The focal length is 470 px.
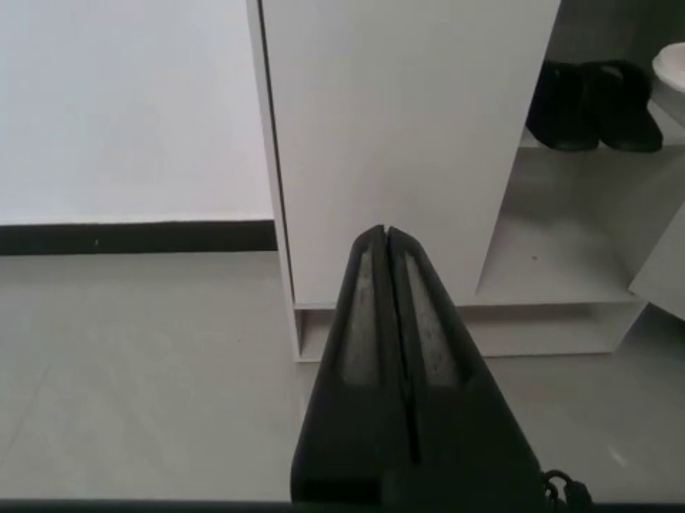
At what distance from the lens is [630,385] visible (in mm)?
790

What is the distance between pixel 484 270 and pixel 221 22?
56.0 cm

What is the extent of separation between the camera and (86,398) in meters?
0.77

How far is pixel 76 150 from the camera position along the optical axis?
842mm

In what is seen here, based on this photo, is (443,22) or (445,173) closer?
(443,22)

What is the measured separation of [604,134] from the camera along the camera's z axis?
59.8 centimetres

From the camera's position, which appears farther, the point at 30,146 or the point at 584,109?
the point at 30,146

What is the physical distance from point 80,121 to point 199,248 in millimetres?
320

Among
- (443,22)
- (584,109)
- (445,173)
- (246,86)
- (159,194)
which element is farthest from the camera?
(159,194)

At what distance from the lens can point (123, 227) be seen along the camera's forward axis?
953mm

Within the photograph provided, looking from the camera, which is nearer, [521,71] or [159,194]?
[521,71]

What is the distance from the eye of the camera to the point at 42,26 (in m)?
0.70

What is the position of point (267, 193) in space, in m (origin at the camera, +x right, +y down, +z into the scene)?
(-0.147, -0.124, 0.914)

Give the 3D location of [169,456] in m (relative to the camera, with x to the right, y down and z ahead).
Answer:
(-0.263, 0.303, 0.703)

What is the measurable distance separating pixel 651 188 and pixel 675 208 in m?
0.07

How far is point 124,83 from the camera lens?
764 mm

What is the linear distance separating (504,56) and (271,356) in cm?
59.9

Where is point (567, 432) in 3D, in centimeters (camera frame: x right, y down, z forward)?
(35.9, 28.2, 73.6)

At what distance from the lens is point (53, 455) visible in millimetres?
705

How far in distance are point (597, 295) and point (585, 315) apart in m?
0.15

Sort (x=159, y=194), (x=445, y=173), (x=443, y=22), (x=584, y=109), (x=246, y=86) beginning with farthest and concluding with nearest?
(x=159, y=194) > (x=246, y=86) > (x=584, y=109) > (x=445, y=173) > (x=443, y=22)

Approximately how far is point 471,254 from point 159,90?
56.7 cm

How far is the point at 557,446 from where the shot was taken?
28.34 inches
